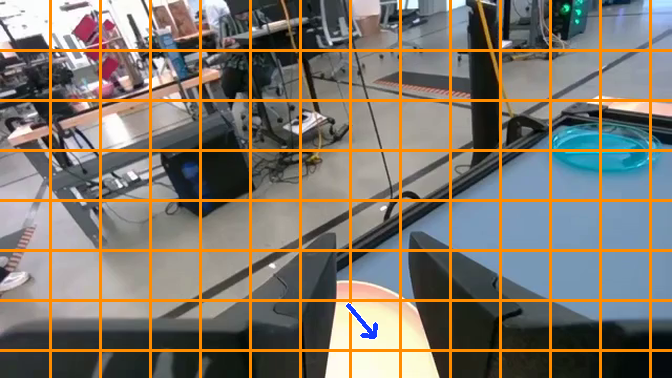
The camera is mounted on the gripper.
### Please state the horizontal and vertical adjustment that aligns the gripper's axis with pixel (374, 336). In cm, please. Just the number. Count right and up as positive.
2.5, -19.7

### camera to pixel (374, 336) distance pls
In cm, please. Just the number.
34.0

